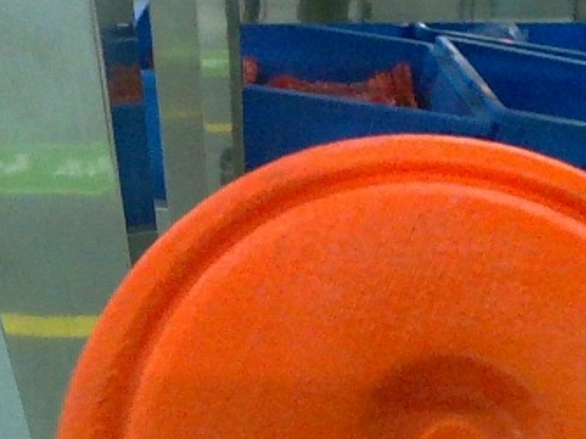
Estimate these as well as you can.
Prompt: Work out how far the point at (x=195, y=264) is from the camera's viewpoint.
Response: 7.4 cm

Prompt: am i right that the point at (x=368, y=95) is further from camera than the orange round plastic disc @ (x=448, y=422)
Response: yes

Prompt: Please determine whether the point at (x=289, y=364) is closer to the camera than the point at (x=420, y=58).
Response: yes

